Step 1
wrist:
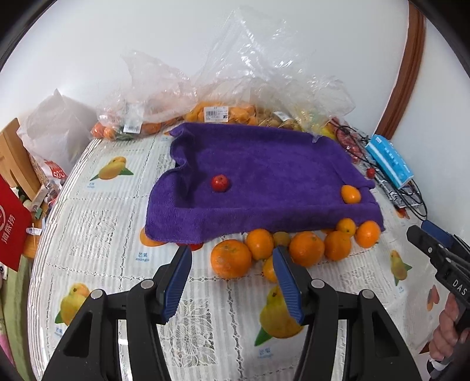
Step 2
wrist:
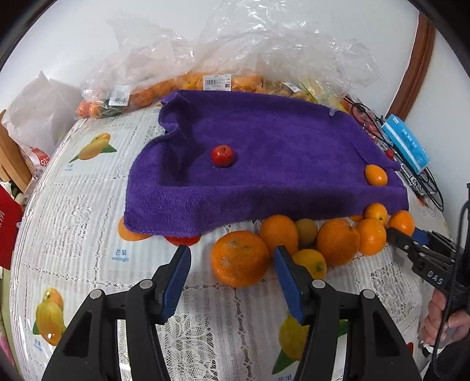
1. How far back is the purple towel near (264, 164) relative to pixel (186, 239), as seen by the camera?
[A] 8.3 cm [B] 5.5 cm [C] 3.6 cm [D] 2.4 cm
[B] 5.5 cm
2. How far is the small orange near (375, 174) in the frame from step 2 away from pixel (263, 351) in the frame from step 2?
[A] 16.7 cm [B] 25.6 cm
[B] 25.6 cm
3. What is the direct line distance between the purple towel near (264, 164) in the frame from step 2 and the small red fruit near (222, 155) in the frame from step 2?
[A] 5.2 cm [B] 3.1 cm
[A] 5.2 cm
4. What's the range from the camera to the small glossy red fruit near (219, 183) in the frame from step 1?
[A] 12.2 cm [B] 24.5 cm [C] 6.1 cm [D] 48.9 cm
[B] 24.5 cm
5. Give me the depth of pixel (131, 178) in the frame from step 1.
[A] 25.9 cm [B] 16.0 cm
[A] 25.9 cm
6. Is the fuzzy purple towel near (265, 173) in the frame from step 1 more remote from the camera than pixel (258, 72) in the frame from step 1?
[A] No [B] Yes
[B] Yes
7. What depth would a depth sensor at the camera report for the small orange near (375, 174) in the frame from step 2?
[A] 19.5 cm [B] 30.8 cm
[A] 19.5 cm
